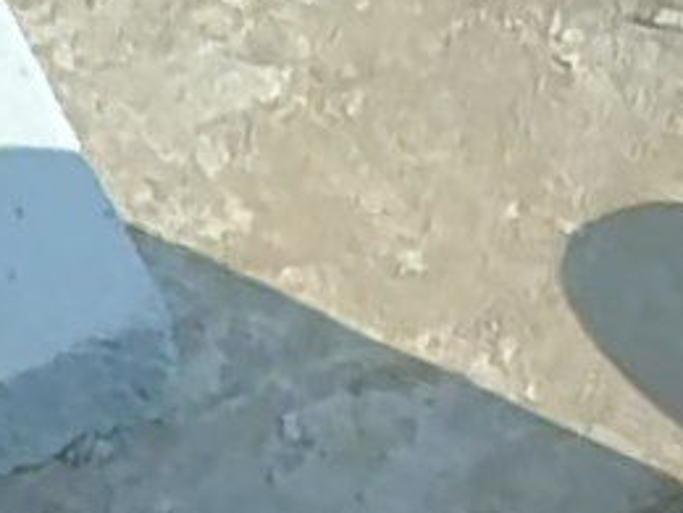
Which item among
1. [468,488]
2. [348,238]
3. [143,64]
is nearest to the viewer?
[468,488]

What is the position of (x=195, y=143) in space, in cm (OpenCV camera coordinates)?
(-7.7, -6.0, 84.0)

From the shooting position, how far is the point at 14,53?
2.494ft

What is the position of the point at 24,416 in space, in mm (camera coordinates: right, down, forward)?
(-134, 68, 668)

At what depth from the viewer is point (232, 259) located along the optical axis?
79.0 centimetres

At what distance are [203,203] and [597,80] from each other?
221 millimetres

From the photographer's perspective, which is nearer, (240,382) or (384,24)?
(240,382)

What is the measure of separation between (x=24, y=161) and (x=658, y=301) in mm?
299

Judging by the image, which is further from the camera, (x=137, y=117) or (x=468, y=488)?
(x=137, y=117)

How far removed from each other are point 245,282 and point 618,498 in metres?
0.208

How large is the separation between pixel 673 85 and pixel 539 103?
0.069m

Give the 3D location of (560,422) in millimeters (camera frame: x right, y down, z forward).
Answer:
(97, 73, 716)

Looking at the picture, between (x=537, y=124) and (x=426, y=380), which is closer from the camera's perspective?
(x=426, y=380)

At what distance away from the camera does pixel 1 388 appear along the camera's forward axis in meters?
0.649

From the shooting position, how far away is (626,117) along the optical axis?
2.722ft

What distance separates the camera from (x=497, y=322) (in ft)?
2.470

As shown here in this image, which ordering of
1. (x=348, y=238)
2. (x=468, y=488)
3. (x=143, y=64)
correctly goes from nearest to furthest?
(x=468, y=488), (x=348, y=238), (x=143, y=64)

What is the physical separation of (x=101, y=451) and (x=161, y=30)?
28.9cm

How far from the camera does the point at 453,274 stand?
0.778m

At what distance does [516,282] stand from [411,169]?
90mm

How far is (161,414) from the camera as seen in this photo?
717 millimetres

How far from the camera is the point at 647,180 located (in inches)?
31.84

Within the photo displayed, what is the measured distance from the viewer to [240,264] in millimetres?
788
